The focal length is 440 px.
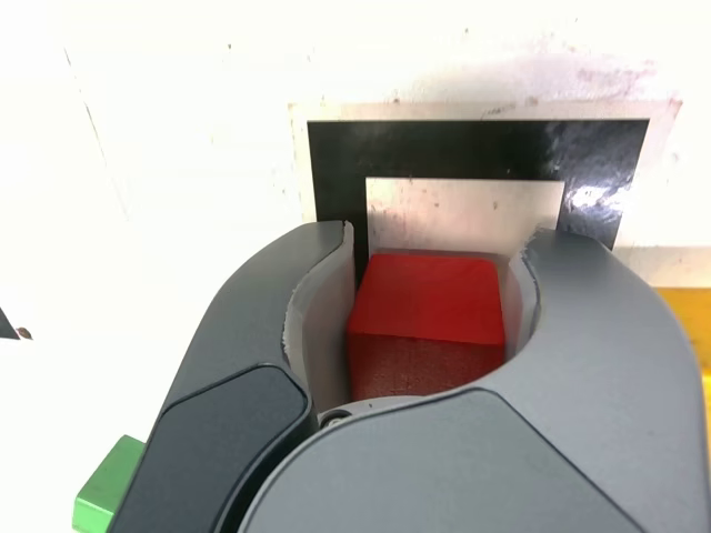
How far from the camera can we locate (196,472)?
0.062 meters

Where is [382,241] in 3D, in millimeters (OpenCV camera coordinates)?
(11, -9, 153)

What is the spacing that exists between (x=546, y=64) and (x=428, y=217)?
55mm

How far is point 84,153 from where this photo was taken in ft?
0.521

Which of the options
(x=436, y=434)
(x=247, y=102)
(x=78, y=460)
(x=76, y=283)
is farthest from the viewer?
(x=78, y=460)

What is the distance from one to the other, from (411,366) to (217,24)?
0.113 m

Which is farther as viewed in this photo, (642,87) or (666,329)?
(642,87)

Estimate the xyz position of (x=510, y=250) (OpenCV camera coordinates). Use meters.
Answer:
(0.053, -0.006, 0.145)

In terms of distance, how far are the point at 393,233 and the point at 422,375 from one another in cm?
5.6

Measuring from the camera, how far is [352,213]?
0.491ft

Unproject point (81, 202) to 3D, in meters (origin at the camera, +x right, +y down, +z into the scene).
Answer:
(-0.108, -0.026, 0.171)

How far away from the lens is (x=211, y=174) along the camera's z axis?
0.501ft

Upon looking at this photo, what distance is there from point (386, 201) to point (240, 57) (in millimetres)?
63

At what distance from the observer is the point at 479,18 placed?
0.371 feet

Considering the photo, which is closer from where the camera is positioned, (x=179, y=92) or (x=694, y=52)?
(x=694, y=52)

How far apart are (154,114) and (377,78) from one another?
0.077 metres

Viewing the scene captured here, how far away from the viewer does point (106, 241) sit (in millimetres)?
178

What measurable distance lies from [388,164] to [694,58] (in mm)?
83

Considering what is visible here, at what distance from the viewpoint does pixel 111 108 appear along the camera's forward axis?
14.7cm

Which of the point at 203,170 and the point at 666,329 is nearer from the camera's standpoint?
the point at 666,329

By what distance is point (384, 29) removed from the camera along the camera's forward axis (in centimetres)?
11.9

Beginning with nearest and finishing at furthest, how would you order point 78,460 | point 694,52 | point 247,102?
point 694,52 < point 247,102 < point 78,460

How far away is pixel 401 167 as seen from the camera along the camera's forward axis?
0.452ft
